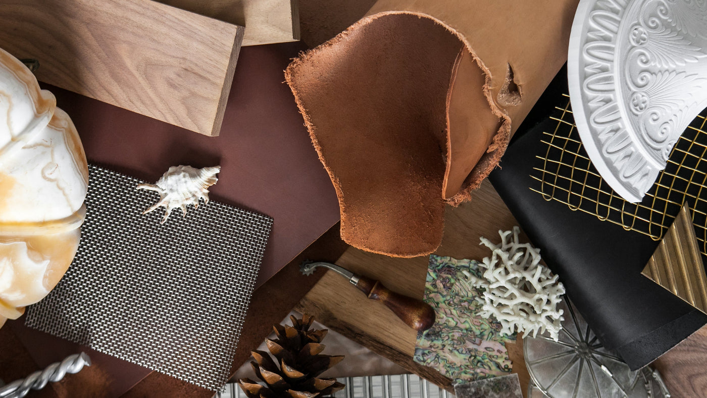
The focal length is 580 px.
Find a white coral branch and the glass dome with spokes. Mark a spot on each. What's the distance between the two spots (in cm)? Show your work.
White coral branch: pixel (519, 288), depth ≈ 63.9 cm
Glass dome with spokes: pixel (581, 364), depth ≈ 64.4 cm
Offset in the image plane ≈ 11.1 cm
Depth offset = 64.4 - 63.9 = 0.5 cm
Total distance = √(offset in the image plane² + depth offset²) = √(11.1² + 0.5²) = 11.1 cm
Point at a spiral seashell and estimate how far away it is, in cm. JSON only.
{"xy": [182, 188], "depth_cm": 58.1}
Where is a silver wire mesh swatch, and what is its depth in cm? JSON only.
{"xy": [157, 282], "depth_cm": 59.7}
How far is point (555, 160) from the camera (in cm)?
59.3
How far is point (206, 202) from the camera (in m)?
0.602
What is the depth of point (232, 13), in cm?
55.2
